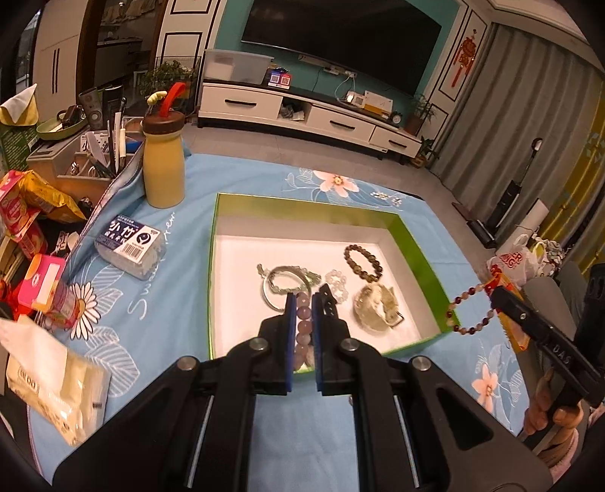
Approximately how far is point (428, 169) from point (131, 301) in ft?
10.11

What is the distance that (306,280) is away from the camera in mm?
287

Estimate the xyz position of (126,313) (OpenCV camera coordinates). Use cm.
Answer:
(-19.2, 8.1, 19.0)

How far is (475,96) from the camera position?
5.458ft

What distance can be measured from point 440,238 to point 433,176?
2374mm

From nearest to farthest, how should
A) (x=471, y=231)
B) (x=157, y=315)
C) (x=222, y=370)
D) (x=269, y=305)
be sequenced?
(x=222, y=370)
(x=157, y=315)
(x=269, y=305)
(x=471, y=231)

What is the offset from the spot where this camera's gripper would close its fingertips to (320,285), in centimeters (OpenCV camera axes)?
(2.4, 2.5, 17.1)

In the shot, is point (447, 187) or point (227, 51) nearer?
point (227, 51)

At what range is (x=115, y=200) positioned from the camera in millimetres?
227

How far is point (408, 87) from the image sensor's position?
1.72m

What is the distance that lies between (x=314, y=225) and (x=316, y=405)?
0.766 ft

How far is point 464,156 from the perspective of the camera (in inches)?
78.49

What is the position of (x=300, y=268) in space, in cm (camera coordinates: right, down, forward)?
(-0.2, 3.8, 30.9)

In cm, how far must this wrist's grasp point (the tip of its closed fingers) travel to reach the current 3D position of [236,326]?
13.4

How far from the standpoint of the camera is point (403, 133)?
188.9 cm

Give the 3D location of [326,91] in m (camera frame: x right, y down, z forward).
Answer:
(0.220, -1.320, 1.767)

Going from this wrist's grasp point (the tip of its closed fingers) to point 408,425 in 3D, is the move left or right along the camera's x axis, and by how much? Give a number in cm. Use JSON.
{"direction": "right", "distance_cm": 3.5}

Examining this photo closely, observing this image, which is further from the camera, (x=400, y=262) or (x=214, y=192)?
(x=214, y=192)

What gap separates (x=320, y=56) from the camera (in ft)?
4.81

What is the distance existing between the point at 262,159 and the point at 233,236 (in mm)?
1238

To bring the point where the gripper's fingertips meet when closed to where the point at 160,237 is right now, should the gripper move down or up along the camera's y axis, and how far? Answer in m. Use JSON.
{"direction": "up", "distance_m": 0.037}

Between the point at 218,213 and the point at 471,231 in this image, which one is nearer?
the point at 218,213

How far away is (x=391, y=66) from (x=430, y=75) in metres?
0.54

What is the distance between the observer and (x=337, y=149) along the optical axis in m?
1.92

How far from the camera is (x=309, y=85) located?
1.71 meters

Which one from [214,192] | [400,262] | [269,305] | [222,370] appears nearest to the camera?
[222,370]

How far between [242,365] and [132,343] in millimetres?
197
